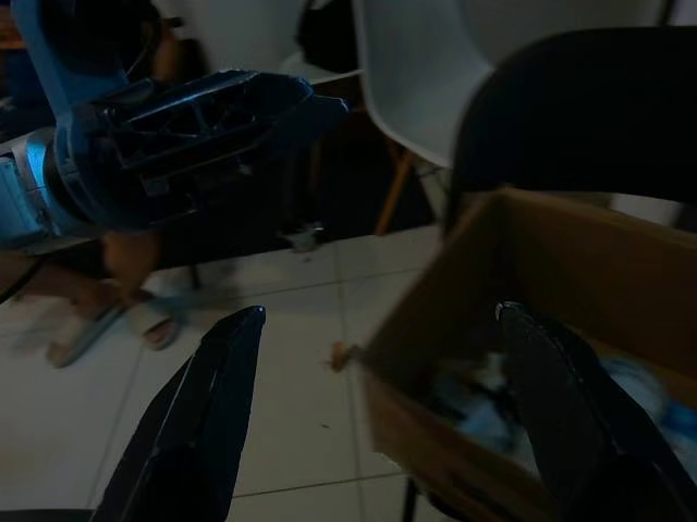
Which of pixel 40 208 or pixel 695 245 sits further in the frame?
pixel 695 245

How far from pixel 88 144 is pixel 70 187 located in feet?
0.06

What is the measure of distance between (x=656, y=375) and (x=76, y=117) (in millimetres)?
558

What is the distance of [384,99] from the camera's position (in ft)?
3.31

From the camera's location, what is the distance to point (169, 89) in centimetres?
15.4

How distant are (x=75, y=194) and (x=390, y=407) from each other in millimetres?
261

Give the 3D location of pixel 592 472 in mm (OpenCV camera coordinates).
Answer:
(38, 34, 68)

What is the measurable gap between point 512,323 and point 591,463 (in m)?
0.04

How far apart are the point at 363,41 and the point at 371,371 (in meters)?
0.84

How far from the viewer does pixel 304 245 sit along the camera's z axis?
4.185 ft

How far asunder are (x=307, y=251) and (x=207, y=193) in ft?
3.73

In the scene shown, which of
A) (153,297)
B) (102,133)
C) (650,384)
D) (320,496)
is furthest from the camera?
(153,297)

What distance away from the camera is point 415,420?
1.047 ft

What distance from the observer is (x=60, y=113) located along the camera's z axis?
156mm

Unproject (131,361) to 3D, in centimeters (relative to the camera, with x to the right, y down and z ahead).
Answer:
(-53.2, 26.5, 108.1)

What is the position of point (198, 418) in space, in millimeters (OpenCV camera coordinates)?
(-23, 26, 69)

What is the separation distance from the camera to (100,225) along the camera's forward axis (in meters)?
0.17

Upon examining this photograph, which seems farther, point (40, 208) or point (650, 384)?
point (650, 384)

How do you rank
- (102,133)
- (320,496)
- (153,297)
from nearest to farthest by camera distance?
(102,133) → (320,496) → (153,297)

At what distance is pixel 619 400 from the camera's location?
0.237 ft

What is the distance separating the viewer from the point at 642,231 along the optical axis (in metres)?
0.42

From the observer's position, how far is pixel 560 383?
0.263 feet

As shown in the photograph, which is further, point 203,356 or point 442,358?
point 442,358
